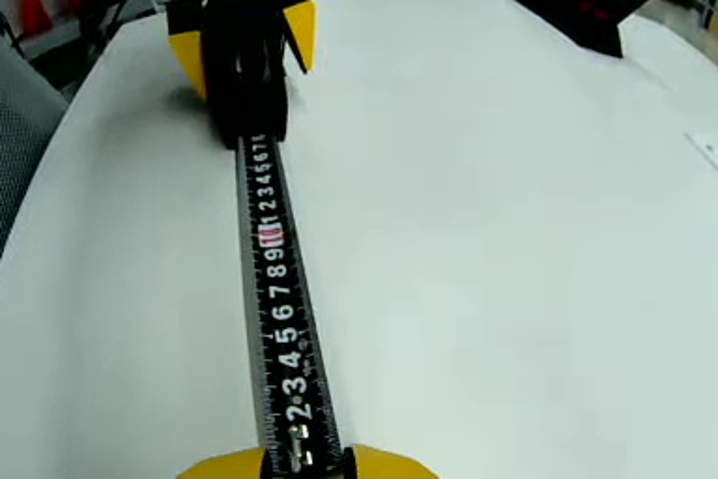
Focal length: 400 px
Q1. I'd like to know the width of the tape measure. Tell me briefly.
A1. Something like 2.6 cm.

